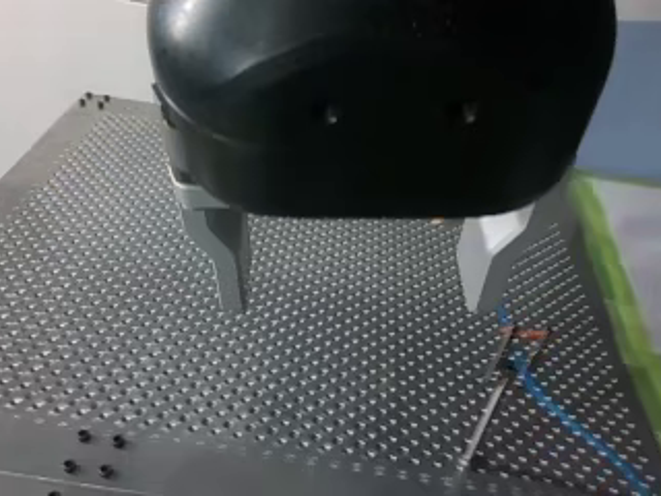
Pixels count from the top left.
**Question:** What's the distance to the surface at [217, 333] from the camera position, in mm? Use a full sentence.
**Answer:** The range from the camera to the surface at [217, 333] is 654 mm.

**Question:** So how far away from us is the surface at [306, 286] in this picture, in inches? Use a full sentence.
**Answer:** In camera coordinates, the surface at [306, 286] has a depth of 29.0 in.

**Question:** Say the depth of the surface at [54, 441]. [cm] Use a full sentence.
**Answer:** The camera sees the surface at [54, 441] at a depth of 52.2 cm.

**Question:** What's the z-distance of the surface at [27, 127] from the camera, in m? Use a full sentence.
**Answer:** The camera sees the surface at [27, 127] at a depth of 1.642 m.

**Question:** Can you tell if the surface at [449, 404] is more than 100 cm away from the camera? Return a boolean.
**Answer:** False

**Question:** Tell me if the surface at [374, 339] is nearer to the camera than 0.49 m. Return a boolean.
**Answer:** False

